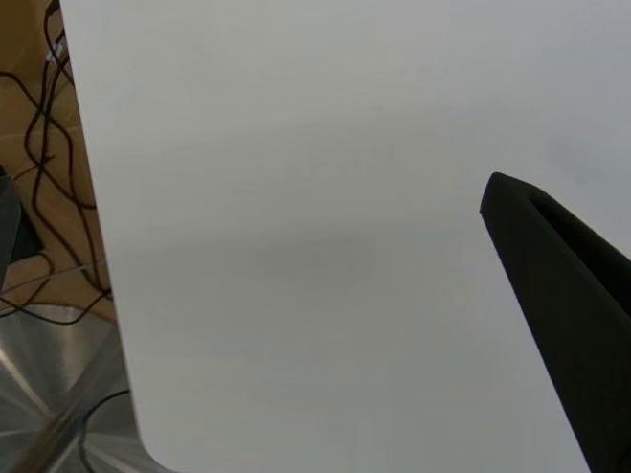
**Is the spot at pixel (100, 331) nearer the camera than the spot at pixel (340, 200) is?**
No.

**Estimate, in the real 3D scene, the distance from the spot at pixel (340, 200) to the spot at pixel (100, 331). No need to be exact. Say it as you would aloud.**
One hundred centimetres.

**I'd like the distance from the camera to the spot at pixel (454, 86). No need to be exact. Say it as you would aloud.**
Thirty-three centimetres.

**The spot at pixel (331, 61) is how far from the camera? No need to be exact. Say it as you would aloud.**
Thirty-three centimetres.

